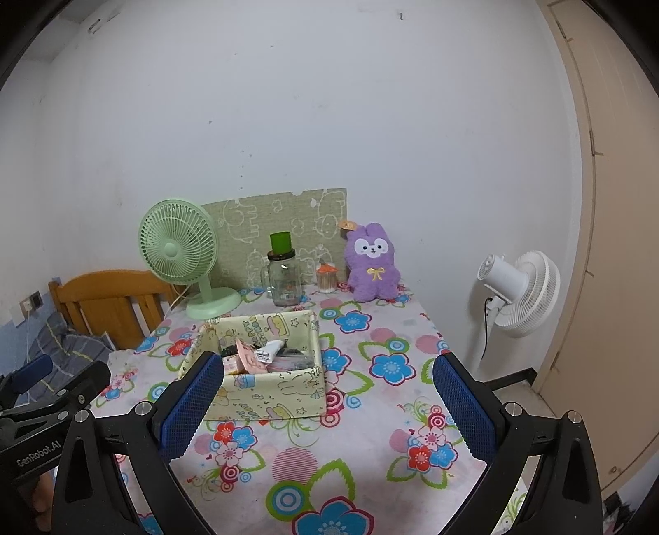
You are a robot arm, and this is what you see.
If the green desk fan at <177, 235> tows the purple plush bunny behind it, which way is the pair heading in the image, right or left? -> left
Which side of the frame, left or right, would you cut away to lose the white floor fan at <527, 284> while keeping the purple plush bunny? -> right
Is the green desk fan at <177, 235>'s pixel column index in the image lower than the white floor fan at <527, 284>'s? -> yes
